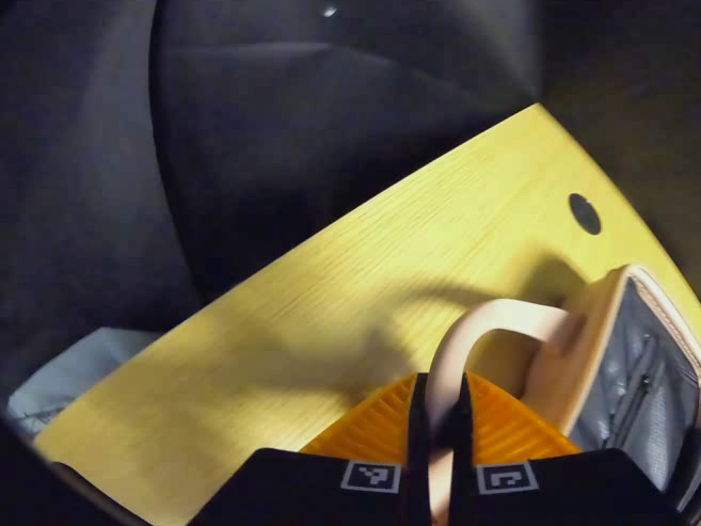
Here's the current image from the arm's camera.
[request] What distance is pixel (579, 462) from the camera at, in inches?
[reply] Estimated at 2.4 inches.
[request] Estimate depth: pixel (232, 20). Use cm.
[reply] About 23.2 centimetres.
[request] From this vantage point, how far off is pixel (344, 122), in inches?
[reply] 14.5 inches, roughly.
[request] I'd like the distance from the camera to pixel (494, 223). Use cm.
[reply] 26.2 centimetres or so.
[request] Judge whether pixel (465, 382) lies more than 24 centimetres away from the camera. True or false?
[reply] false
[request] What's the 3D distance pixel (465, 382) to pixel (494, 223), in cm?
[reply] Roughly 17.9 centimetres.
